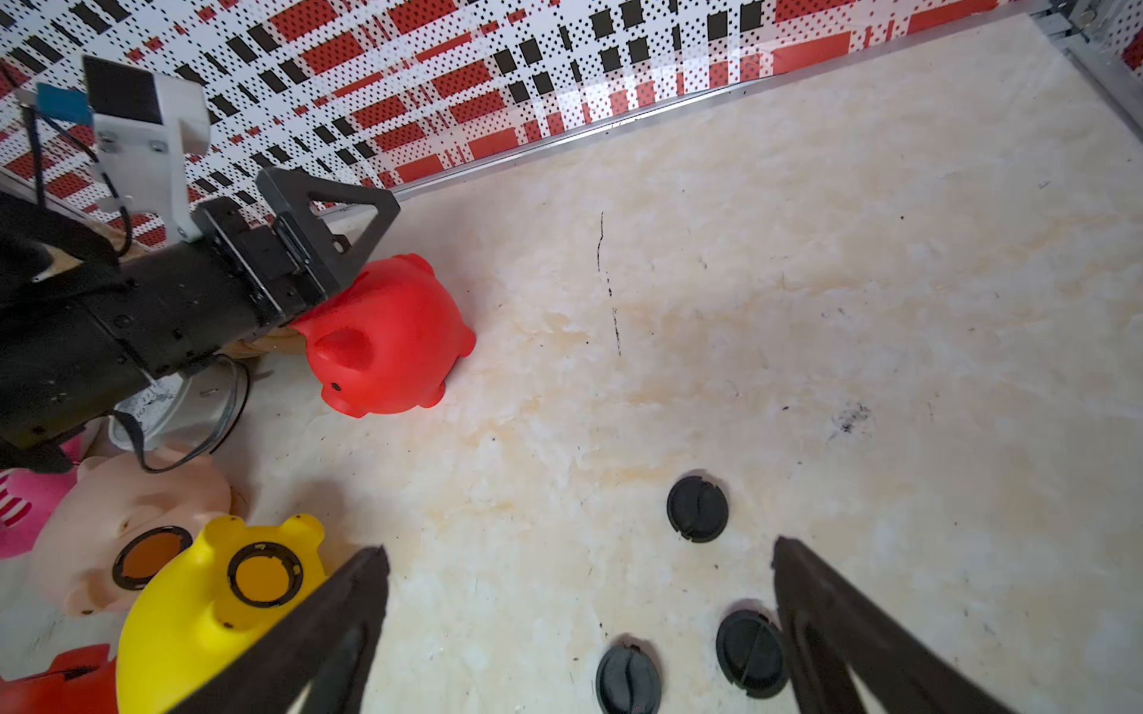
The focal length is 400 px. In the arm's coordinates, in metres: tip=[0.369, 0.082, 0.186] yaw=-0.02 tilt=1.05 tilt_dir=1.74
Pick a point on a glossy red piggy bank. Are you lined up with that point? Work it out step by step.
Glossy red piggy bank: at (387, 335)
Where the gripper would land if lowered vertically: (671, 604)
Gap right in the image: about -0.169 m
Gap up in the image: about 0.152 m
Image right, in the arm's axes = (cos(yaw), sin(yaw)) = (cos(-0.02), sin(-0.02)) = (1.000, -0.020)
Image up, in the arm's axes = (-sin(yaw), cos(yaw)) = (0.020, 1.000)
Move = gap right * image right + gap up * image up = -0.169 * (1.000, -0.020) + 0.152 * (0.020, 1.000) = (-0.166, 0.155) m
Target = tip + move = (0.369, 0.082) + (-0.166, 0.155) = (0.203, 0.237) m
Distance to move = sqrt((-0.166)^2 + 0.155^2) = 0.227 m
Lined up (within 0.02 m)? 0.227 >= 0.02, so no
